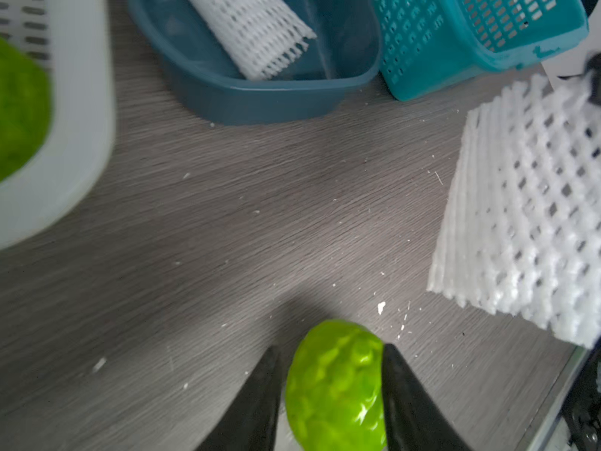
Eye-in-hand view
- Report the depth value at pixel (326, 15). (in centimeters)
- 22.7 cm.
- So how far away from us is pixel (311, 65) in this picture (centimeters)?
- 23.2 cm.
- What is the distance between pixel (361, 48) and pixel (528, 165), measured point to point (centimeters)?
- 16.6 cm.
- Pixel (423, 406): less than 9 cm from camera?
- Yes.
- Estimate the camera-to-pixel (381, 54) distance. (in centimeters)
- 17.8 cm.
